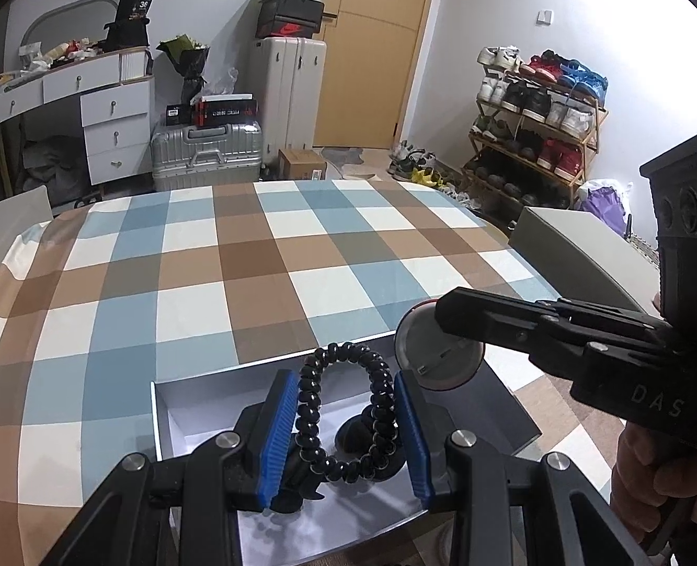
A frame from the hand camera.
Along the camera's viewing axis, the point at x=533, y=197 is 131.8 centimetres out.
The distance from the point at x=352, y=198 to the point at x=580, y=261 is 36.6 centimetres.
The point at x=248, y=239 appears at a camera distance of 34.5 centimetres.
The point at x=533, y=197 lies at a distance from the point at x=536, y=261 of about 107.8 centimetres.
